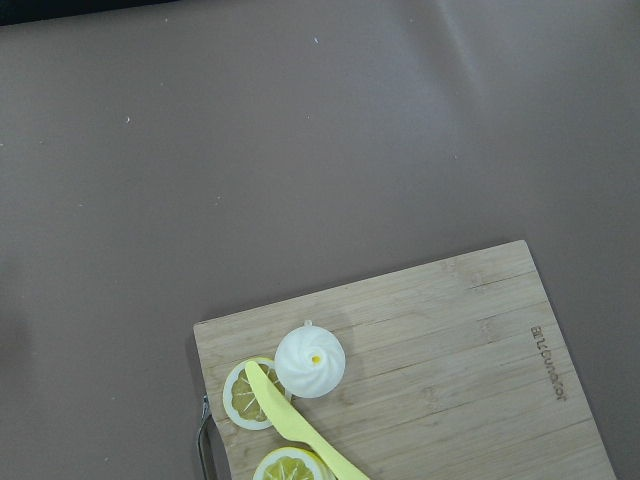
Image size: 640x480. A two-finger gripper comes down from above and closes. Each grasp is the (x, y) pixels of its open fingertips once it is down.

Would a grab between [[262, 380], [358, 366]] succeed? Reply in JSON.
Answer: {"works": true}

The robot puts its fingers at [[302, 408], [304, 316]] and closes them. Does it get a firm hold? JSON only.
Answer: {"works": true}

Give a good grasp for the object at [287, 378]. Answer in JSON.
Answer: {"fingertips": [[297, 316], [322, 408]]}

